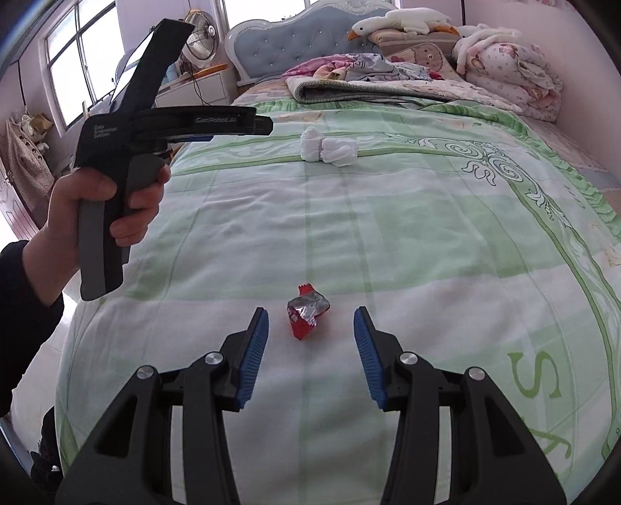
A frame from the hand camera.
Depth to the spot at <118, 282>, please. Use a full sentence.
The spot at <118, 282> appears at a camera distance of 142 millimeters.
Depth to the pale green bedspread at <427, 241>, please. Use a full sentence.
The pale green bedspread at <427, 241> appears at a camera distance of 196 millimeters.
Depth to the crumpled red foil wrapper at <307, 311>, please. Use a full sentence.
The crumpled red foil wrapper at <307, 311> appears at a camera distance of 146 millimeters.
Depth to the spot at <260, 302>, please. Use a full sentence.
The spot at <260, 302> appears at a camera distance of 170 millimeters.
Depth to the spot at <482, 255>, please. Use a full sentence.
The spot at <482, 255> appears at a camera distance of 177 millimeters.
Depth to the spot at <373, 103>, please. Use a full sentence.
The spot at <373, 103> appears at a camera distance of 551 millimeters.
